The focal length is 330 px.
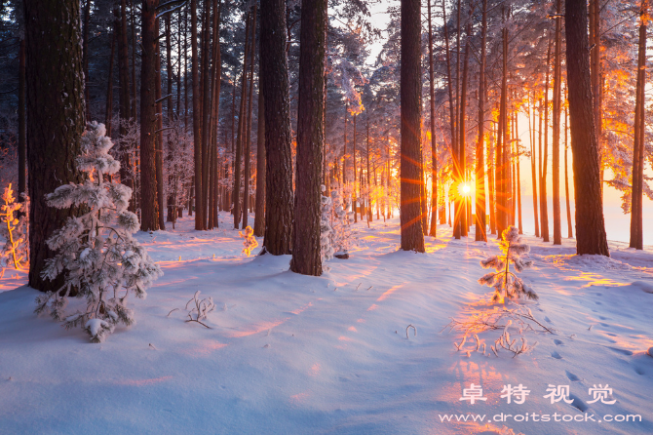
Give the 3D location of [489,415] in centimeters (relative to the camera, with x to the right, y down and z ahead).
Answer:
(99, 121, 200)

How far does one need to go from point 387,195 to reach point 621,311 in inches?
1504

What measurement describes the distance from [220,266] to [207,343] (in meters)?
3.17

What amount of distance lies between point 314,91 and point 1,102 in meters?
28.8

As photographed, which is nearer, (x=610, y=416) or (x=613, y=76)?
(x=610, y=416)

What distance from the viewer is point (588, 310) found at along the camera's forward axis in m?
4.67

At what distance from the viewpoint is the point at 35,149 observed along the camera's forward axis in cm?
328

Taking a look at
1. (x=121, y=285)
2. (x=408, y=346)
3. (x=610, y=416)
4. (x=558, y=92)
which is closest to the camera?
(x=610, y=416)

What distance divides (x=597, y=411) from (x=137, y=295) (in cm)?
341

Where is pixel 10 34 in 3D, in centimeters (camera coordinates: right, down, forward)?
(-1736, -1003, 1803)

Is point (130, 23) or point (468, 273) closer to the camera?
point (468, 273)

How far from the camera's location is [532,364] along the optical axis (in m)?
2.66

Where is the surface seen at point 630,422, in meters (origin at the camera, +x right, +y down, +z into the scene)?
(1.81, 1.22, 1.96)

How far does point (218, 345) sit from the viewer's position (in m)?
2.74

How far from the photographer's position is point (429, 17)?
15609 millimetres

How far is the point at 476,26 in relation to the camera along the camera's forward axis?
16844 mm

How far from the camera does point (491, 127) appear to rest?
2189 cm

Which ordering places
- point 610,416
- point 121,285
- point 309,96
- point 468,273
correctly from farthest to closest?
point 468,273
point 309,96
point 121,285
point 610,416

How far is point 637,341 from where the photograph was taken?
335cm

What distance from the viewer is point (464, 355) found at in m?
2.92

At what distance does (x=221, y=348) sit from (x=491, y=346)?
235 centimetres

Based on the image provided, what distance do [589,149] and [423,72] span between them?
12.8 metres

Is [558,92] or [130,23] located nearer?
[558,92]
